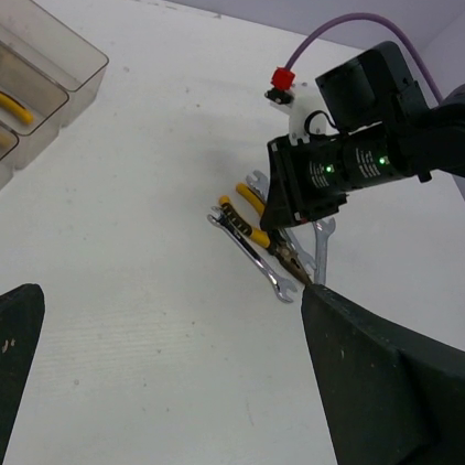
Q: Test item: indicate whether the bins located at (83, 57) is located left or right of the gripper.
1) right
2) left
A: 2) left
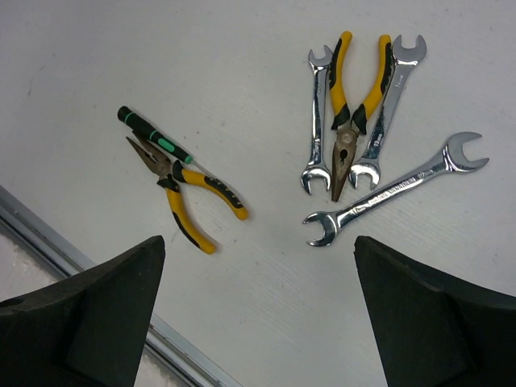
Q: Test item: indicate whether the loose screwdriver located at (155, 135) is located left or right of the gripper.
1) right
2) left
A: 2) left
